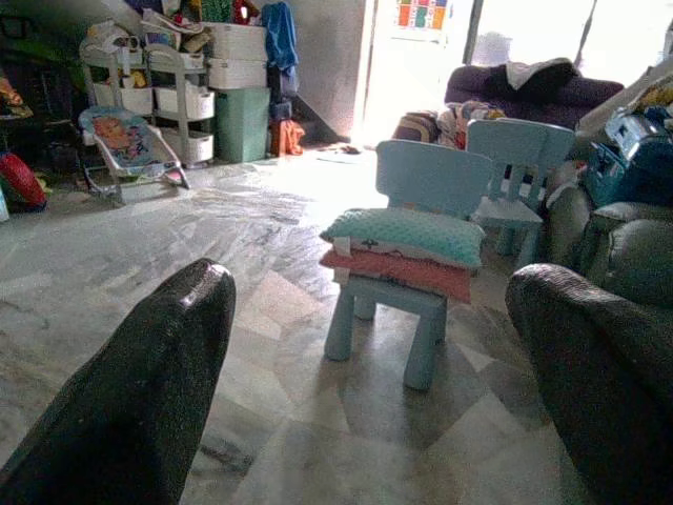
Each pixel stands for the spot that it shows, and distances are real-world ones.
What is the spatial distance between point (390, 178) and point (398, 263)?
32.7 centimetres

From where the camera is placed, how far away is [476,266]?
111.8cm

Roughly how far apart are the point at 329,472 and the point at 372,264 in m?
0.53

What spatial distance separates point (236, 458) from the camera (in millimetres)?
1007

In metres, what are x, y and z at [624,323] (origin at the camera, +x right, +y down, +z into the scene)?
(0.047, 0.012, 0.070)

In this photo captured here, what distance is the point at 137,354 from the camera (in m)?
0.06

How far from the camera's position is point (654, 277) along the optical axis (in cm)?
90.9

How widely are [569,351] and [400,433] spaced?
1.14m

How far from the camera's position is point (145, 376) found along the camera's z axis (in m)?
0.06

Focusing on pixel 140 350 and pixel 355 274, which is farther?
pixel 355 274

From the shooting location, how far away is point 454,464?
1.05m

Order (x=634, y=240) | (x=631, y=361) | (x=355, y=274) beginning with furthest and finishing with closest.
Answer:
(x=355, y=274) → (x=634, y=240) → (x=631, y=361)

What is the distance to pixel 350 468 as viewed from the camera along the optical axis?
39.79 inches

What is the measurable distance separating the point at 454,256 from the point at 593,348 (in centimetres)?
108.5

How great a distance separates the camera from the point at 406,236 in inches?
46.11

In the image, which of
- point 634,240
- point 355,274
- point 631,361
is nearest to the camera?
point 631,361

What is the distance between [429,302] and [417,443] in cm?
36.1

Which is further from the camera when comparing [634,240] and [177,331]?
[634,240]

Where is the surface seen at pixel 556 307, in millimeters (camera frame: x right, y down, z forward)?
(43, 12, 84)

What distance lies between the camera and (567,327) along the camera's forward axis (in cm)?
8.0

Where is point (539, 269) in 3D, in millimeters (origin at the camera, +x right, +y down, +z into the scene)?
(46, 5, 98)

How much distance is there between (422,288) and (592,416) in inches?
44.57

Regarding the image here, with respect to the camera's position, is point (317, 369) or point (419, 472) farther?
point (317, 369)
